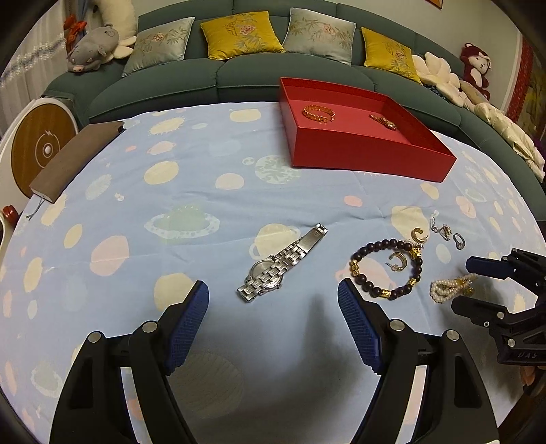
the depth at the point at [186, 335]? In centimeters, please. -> approximately 8.0cm
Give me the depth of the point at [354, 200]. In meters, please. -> approximately 0.201m
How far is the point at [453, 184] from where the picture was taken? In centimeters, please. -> approximately 24.6cm
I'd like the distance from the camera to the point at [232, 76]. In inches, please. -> approximately 26.8in
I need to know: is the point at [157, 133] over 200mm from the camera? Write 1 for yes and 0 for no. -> 1
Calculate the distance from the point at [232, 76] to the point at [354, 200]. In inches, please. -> approximately 31.5in
